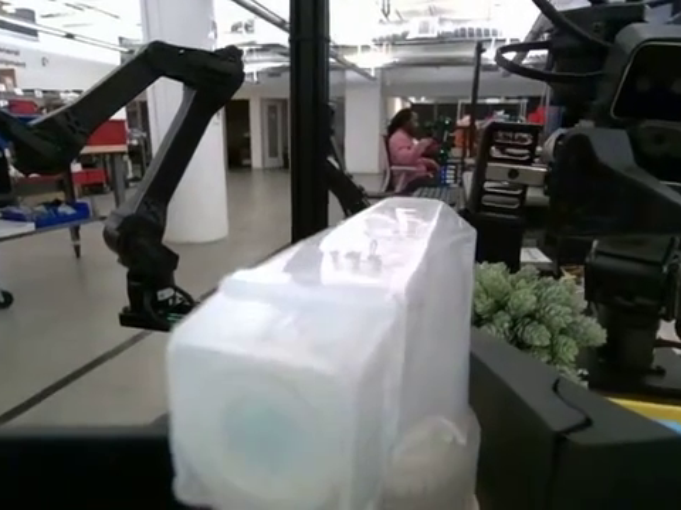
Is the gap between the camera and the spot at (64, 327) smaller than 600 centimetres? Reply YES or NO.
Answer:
YES
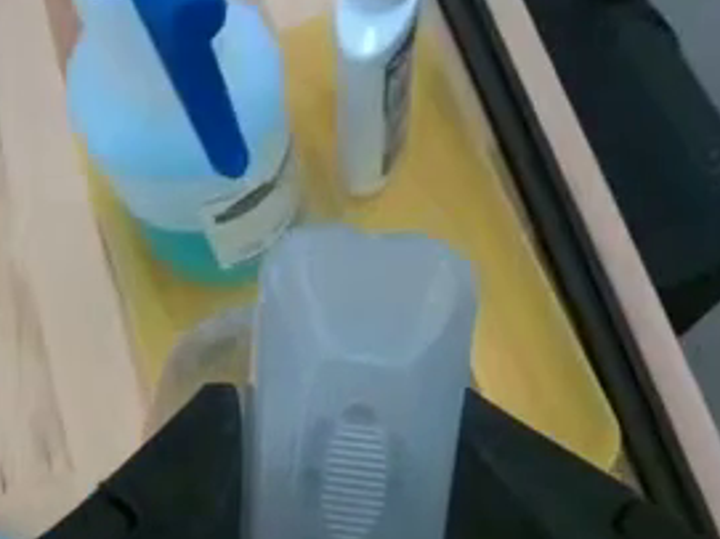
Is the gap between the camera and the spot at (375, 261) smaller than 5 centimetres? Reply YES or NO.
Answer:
NO
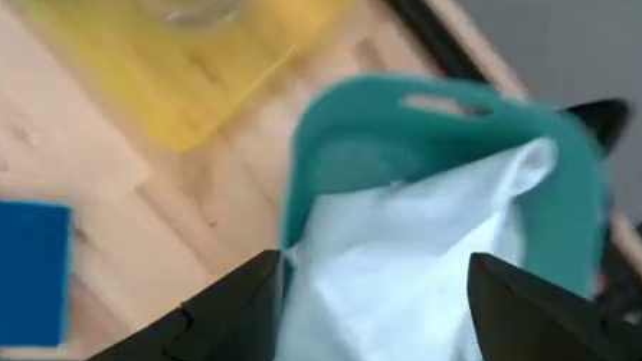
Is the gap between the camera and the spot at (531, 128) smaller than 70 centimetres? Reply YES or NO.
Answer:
YES
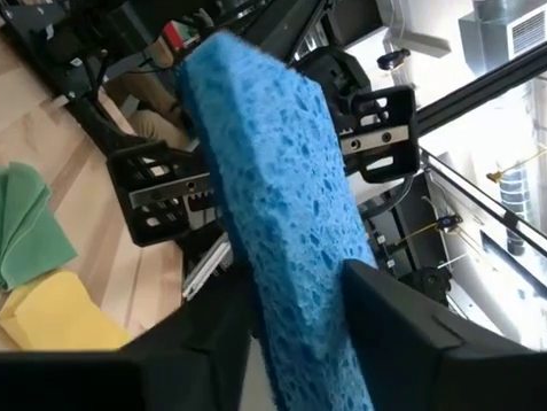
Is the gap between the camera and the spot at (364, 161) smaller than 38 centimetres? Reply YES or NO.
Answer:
YES
